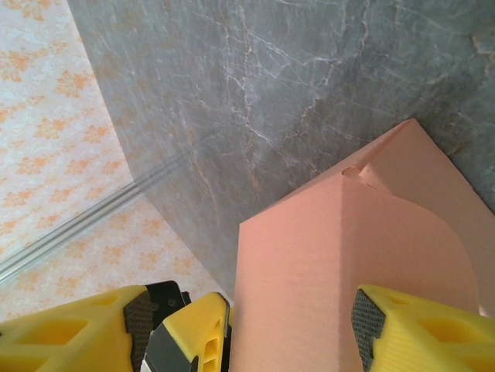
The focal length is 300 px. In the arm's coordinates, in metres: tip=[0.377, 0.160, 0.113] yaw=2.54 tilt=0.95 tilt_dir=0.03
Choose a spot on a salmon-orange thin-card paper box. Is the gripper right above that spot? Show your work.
Salmon-orange thin-card paper box: at (392, 218)
Going straight down, the gripper lands at: (323, 231)
Offset right in the picture ≈ 0.014 m
Offset up in the picture ≈ 0.005 m
Picture right, in the arm's axes = (cos(yaw), sin(yaw)) = (cos(2.54), sin(2.54)) = (-0.824, 0.566)
Picture up, in the arm's axes = (-sin(yaw), cos(yaw)) = (-0.566, -0.824)
Move = offset right · picture right + offset up · picture up = 0.014 · (-0.824, 0.566) + 0.005 · (-0.566, -0.824) = (-0.014, 0.004) m
New position = tip + move = (0.377, 0.160) + (-0.014, 0.004) = (0.363, 0.164) m
Length of the move = √((-0.014)² + 0.004²) = 0.015 m
Lined up (within 0.02 m)? 0.015 < 0.02, so yes
